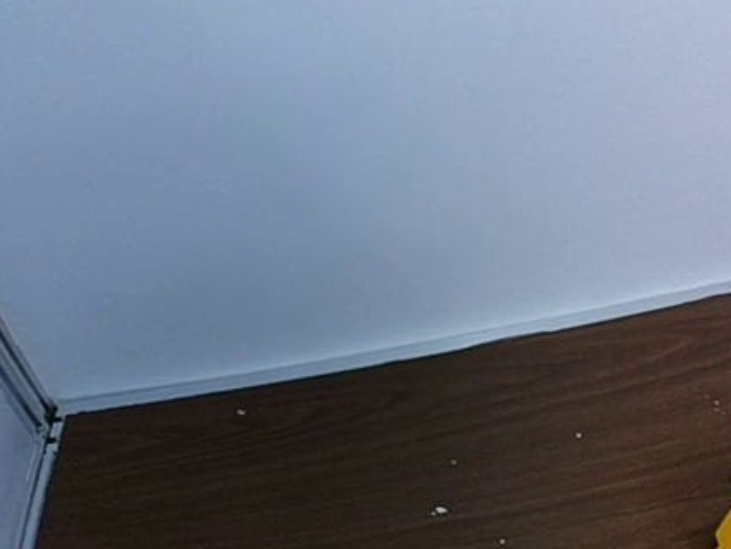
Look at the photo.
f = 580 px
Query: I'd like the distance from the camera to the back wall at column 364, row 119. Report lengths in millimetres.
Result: Its depth is about 463 millimetres.
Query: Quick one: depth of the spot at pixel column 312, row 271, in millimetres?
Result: It's 537 millimetres away.
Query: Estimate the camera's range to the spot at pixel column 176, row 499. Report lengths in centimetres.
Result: Its depth is about 45.9 centimetres.
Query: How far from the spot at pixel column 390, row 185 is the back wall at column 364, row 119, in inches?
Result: I get 2.5 inches.
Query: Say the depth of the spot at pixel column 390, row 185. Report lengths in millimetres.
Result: 498 millimetres, roughly.
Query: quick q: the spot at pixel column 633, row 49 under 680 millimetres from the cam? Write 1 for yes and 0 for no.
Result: 1
